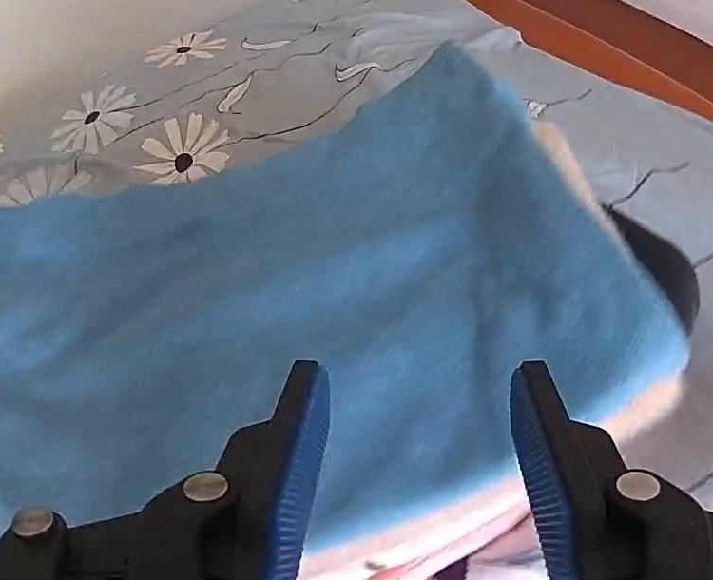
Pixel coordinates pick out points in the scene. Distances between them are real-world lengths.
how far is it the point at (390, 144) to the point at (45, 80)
50.7 inches

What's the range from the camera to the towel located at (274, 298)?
10.0 inches

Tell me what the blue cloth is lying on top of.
The blue cloth is lying on top of peach and pink fabric.

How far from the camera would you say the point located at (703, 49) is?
63.4 inches

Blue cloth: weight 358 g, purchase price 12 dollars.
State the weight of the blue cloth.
The blue cloth weighs 358 g.

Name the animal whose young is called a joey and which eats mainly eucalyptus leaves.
The koala

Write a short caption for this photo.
Gripper above a blue cloth

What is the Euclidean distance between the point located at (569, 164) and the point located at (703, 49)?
75.1 inches

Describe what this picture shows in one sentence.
A black gripper with blue ridged pads is held over a blue cloth lying on top of other fabrics, on a grey sheet with a floral pattern.

